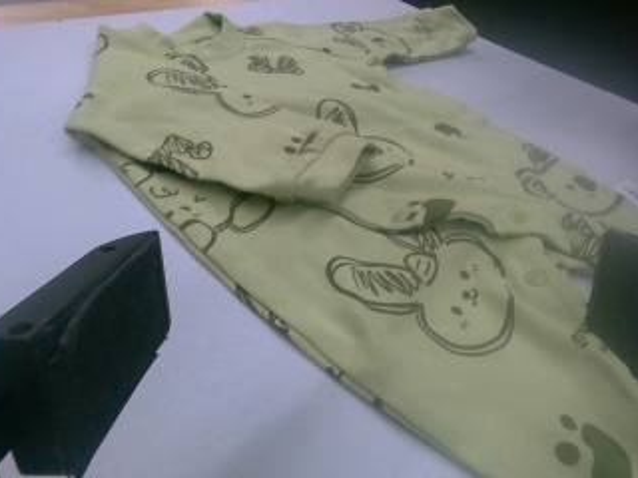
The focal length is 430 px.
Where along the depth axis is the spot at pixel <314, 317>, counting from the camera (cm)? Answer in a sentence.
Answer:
From where the picture was taken, the spot at pixel <314, 317> is about 17.5 cm away.
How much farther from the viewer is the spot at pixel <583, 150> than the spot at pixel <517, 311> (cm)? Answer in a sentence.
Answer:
Seen from the camera, the spot at pixel <583, 150> lies further off than the spot at pixel <517, 311> by about 14.5 cm.
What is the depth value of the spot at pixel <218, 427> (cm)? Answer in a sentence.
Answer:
The range from the camera to the spot at pixel <218, 427> is 14.4 cm.
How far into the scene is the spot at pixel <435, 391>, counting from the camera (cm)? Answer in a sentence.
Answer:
From the lens, the spot at pixel <435, 391> is about 16.2 cm away.
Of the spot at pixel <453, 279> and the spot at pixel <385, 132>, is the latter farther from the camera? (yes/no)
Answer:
Yes
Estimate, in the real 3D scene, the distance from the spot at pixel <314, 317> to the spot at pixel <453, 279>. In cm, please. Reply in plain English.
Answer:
Straight-line distance, the spot at pixel <314, 317> to the spot at pixel <453, 279>: 7.3 cm.
